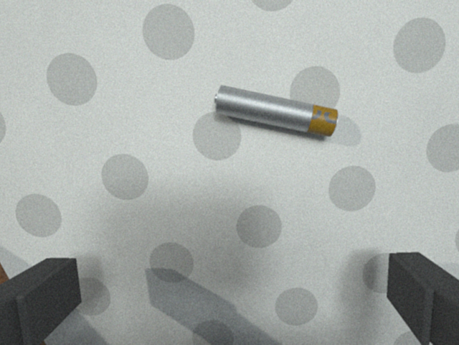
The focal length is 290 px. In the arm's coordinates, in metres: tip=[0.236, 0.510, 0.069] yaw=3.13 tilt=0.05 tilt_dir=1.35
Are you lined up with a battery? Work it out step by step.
Battery: at (275, 111)
Spot straight below the gripper: (238, 247)
Error right in the image ≈ 0.016 m
Error up in the image ≈ 0.058 m
Image right, in the arm's axes = (cos(yaw), sin(yaw)) = (cos(3.13), sin(3.13)) = (-1.000, 0.012)
Image up, in the arm's axes = (-sin(yaw), cos(yaw)) = (-0.012, -1.000)
Move = error right × image right + error up × image up = 0.016 × (-1.000, 0.012) + 0.058 × (-0.012, -1.000) = (-0.017, -0.058) m
New position = tip + move = (0.236, 0.510) + (-0.017, -0.058) = (0.219, 0.452) m
Distance to move = √((-0.017)² + (-0.058)²) = 0.060 m
Lined up (within 0.02 m)? 0.060 ≥ 0.02, so no
